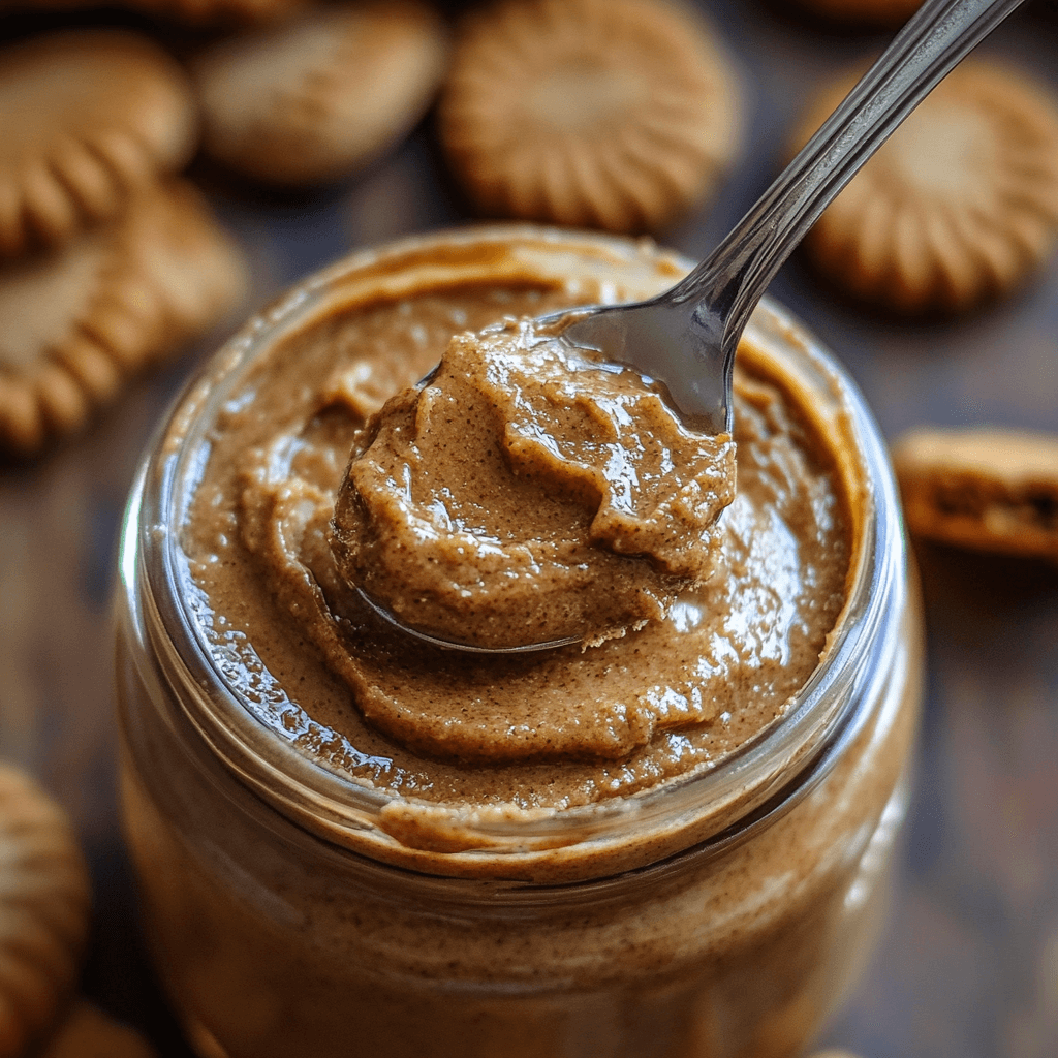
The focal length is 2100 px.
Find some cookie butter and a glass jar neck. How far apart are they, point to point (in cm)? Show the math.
Cookie butter: pixel (529, 496), depth ≈ 19.2 cm
Glass jar neck: pixel (518, 831), depth ≈ 17.9 cm
Offset in the image plane ≈ 2.9 cm
Depth offset = 19.2 − 17.9 = 1.3 cm
Total distance = √(offset in the image plane² + depth offset²) = √(2.9² + 1.3²) = 3.2 cm
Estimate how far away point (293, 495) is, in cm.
19.9
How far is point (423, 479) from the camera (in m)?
0.191
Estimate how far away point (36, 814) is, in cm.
25.0
